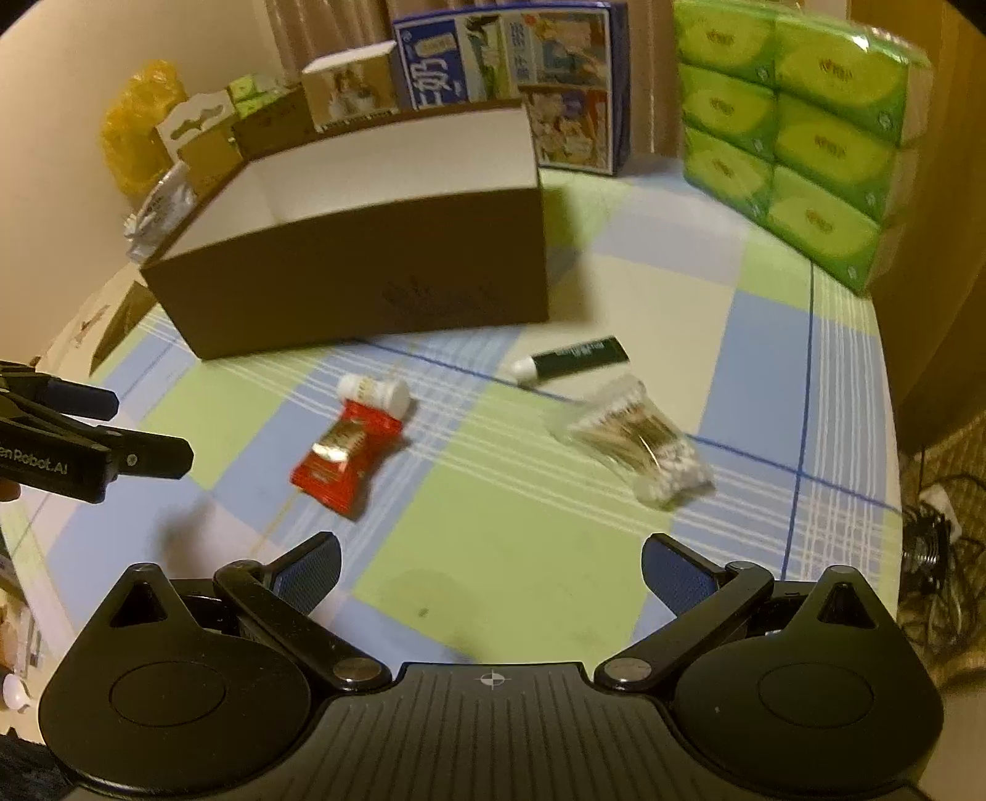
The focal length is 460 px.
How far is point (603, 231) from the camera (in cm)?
42.0
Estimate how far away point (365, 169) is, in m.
0.46
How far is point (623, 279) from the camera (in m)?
0.37
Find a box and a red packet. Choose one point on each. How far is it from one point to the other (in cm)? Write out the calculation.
Box: pixel (405, 220), depth: about 27.5 cm
Red packet: pixel (333, 471), depth: about 26.4 cm
Offset across the image: about 16.6 cm
Depth offset = 27.5 - 26.4 = 1.1 cm
Straight-line distance = sqrt(offset across the image^2 + depth offset^2) = sqrt(16.6^2 + 1.1^2) = 16.6 cm
